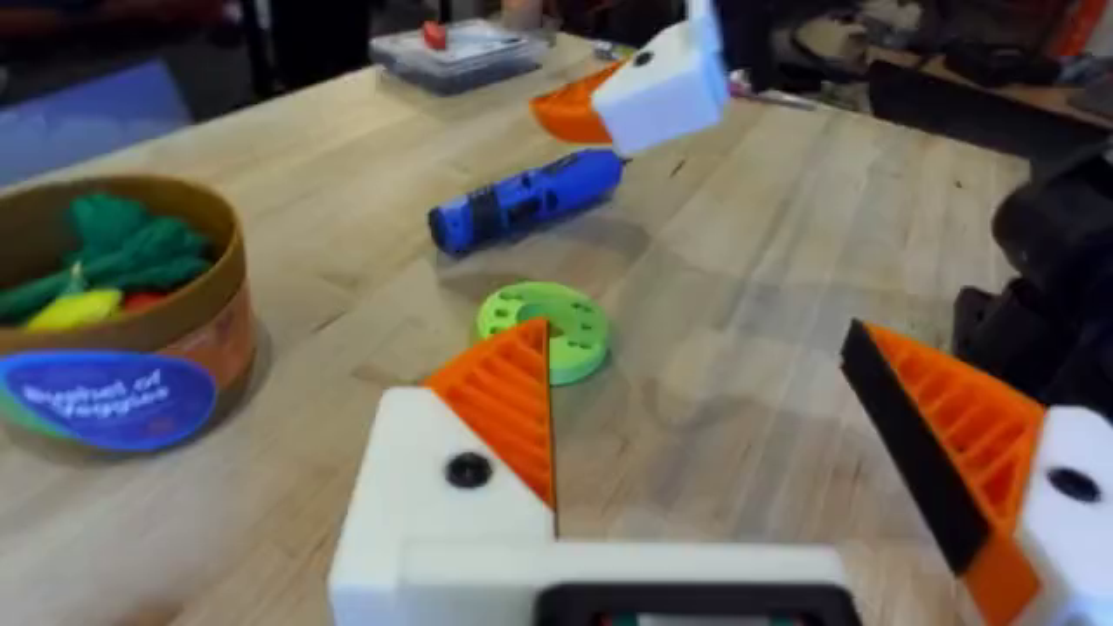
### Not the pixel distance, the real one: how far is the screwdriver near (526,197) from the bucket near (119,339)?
31.3 centimetres

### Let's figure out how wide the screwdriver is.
4.6 centimetres

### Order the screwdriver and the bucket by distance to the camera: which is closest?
the bucket

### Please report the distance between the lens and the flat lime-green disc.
40.1 centimetres

